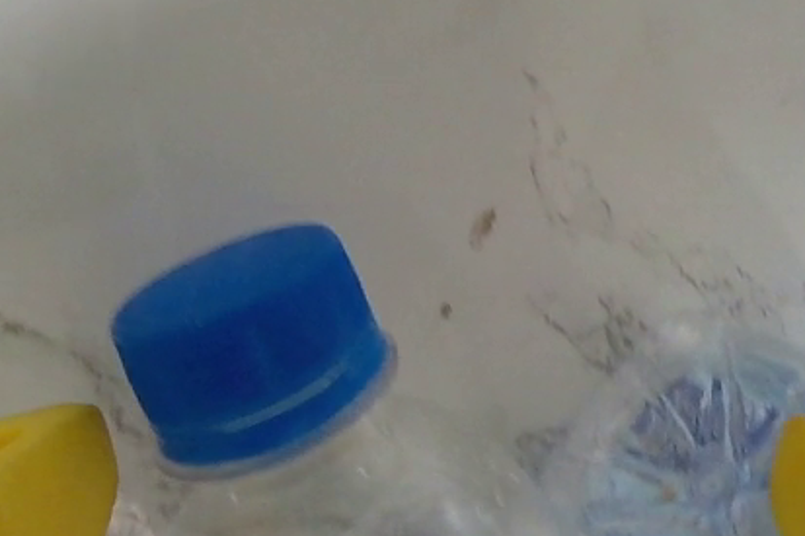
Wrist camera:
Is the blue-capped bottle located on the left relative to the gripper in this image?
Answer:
Yes.
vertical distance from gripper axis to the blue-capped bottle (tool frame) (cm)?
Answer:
0.3 centimeters up.
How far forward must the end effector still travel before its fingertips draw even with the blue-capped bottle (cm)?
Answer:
About 1.0 centimeters.
